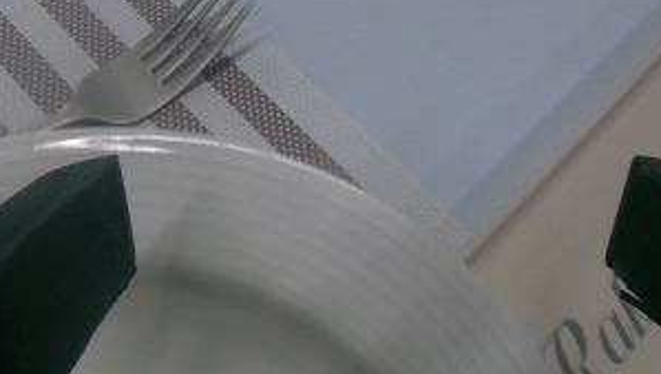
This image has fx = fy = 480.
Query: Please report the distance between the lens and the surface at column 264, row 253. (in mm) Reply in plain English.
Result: Maybe 113 mm.
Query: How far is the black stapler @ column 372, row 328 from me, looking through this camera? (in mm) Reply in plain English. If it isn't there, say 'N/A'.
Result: N/A
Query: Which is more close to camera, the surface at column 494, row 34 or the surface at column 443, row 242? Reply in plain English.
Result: The surface at column 443, row 242.
